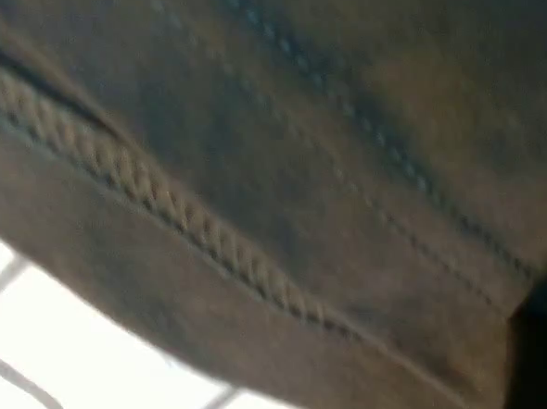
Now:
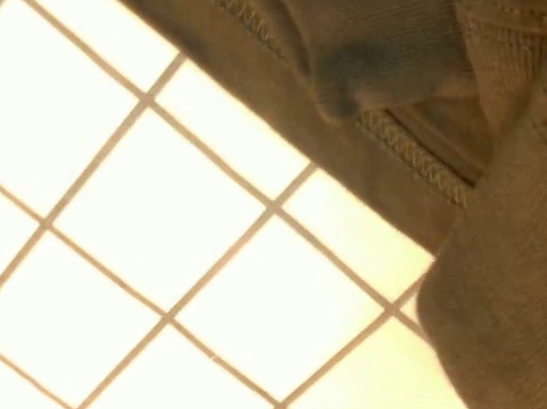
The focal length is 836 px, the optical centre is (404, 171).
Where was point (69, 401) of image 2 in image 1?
out of view
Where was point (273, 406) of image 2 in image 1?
out of view
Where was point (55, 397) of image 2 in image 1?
out of view
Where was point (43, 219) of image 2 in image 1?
out of view
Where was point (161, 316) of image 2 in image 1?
out of view
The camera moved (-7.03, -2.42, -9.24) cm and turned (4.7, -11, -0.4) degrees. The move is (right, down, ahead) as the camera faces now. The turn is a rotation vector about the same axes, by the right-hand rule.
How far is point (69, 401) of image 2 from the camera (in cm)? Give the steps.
In image 1: out of view, so can't triangulate
Depth by eye ≈ 23.6 cm
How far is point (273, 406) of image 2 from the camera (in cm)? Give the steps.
In image 1: out of view, so can't triangulate
Depth by eye ≈ 22.8 cm
